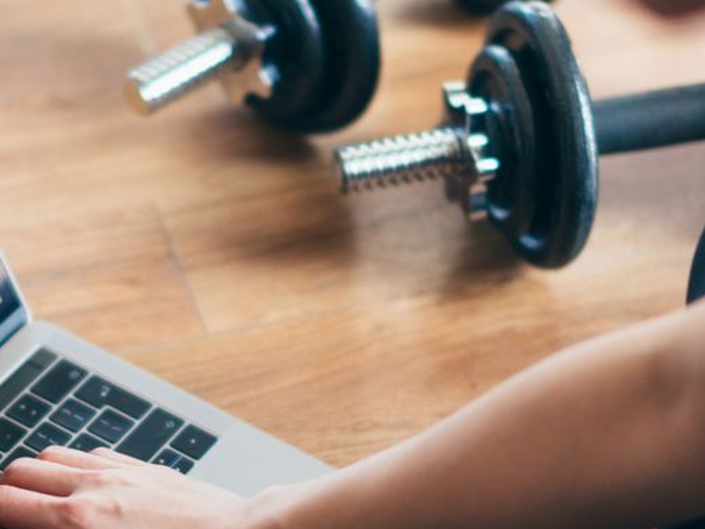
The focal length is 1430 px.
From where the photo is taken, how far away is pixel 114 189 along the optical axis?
3.50ft

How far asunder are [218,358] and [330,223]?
0.54 feet

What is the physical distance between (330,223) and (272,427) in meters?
0.21

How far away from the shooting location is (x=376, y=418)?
0.93m

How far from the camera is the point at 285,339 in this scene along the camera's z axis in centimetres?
98

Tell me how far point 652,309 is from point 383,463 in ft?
1.33

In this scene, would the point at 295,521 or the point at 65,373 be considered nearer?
the point at 295,521

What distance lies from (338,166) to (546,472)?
43 cm

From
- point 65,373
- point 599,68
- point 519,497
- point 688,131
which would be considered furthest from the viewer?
point 599,68

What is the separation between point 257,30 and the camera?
1.06 m

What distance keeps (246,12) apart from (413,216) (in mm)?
197

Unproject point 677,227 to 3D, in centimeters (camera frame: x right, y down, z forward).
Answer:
(24, -3, 110)

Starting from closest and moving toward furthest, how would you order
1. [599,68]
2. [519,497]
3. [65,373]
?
[519,497]
[65,373]
[599,68]

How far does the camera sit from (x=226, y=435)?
0.86 metres

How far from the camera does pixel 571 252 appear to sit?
98 centimetres

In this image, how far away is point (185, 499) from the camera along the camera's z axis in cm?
73

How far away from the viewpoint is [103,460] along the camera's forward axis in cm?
77

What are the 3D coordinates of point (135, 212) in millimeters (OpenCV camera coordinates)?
(-162, -39, 1055)

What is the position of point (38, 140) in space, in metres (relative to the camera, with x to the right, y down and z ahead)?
(-0.24, -0.10, 1.09)

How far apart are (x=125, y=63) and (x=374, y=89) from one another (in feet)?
0.75

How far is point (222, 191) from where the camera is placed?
1086 mm

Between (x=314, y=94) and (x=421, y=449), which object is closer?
(x=421, y=449)

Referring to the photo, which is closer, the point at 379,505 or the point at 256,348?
the point at 379,505
